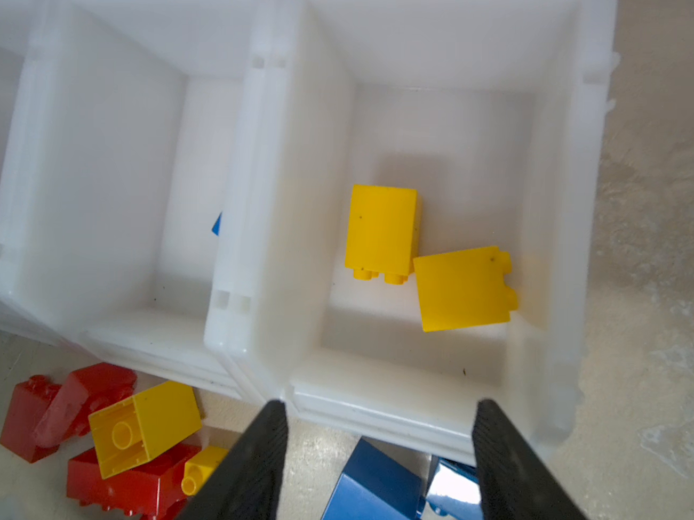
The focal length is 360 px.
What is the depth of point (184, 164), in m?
0.238
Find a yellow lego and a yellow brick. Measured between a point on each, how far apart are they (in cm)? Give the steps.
Yellow lego: pixel (467, 297), depth: about 16.2 cm
Yellow brick: pixel (135, 428), depth: about 19.3 cm
Offset in the image plane: about 18.5 cm
Depth offset = 19.3 - 16.2 = 3.1 cm
Total distance = sqrt(offset in the image plane^2 + depth offset^2) = sqrt(18.5^2 + 3.1^2) = 18.8 cm
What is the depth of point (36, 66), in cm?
17.3
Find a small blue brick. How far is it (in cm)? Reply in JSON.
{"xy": [374, 508], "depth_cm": 16.8}
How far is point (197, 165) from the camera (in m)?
0.236
